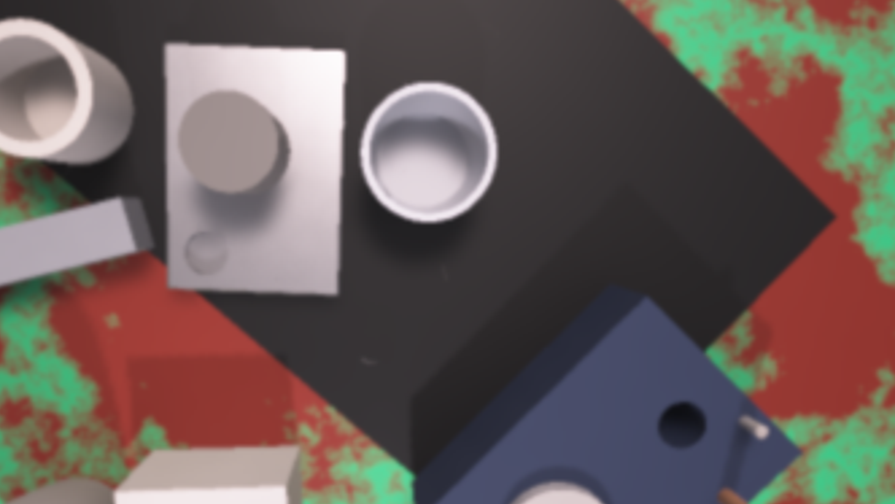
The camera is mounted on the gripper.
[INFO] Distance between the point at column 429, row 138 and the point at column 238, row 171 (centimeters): 8.1 centimeters
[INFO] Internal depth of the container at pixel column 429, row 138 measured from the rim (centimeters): 3.4 centimeters
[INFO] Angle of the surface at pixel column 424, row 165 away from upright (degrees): 90°
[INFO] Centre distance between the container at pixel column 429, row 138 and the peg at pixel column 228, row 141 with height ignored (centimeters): 7.1 centimeters
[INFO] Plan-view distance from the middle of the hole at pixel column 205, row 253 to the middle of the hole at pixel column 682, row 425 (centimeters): 19.5 centimeters
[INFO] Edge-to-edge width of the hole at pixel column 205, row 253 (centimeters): 1.8 centimeters
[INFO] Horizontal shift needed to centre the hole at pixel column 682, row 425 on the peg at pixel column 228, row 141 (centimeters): 19.6 centimeters
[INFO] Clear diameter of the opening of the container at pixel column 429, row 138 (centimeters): 4.3 centimeters
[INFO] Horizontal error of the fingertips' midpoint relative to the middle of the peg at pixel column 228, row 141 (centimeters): 10.1 centimeters
